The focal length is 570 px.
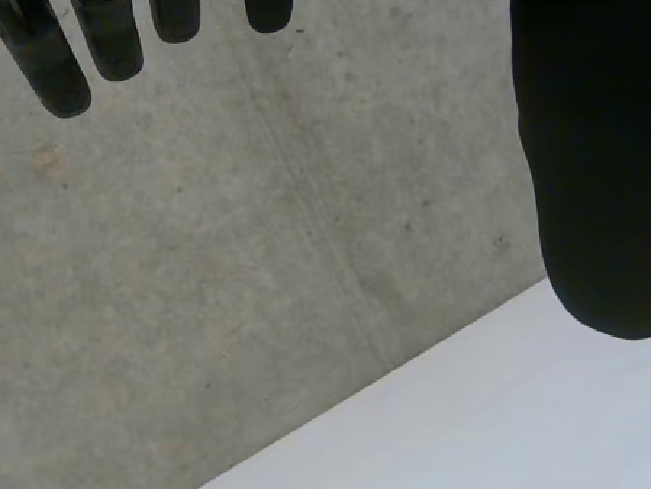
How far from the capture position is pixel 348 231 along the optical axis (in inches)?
27.77

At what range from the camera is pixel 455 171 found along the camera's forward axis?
2.457 ft

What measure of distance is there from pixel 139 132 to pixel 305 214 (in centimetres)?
21.3

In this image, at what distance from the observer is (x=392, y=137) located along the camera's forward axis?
28.32 inches

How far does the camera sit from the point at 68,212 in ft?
1.974

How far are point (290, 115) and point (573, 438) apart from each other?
0.444m

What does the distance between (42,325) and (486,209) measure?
56.1cm

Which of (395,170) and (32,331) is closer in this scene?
(32,331)

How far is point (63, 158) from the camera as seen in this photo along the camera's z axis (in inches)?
23.52

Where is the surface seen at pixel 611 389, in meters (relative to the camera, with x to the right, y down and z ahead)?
(0.252, 0.128, 0.520)

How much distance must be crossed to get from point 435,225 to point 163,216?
34.2 cm

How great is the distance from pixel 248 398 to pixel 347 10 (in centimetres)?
48.3

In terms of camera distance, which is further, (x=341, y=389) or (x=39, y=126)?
(x=341, y=389)

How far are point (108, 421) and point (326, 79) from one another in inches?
18.63

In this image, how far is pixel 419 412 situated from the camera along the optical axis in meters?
0.610

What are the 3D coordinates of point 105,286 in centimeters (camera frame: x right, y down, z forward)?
(-24.5, 4.7, 61.7)

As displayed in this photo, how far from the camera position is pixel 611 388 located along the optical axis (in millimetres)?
522

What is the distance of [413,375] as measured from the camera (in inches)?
27.27

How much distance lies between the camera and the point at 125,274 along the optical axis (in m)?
0.623

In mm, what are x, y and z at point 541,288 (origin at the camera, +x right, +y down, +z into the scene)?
(284, 57, 772)

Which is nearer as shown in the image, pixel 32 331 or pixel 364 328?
pixel 32 331
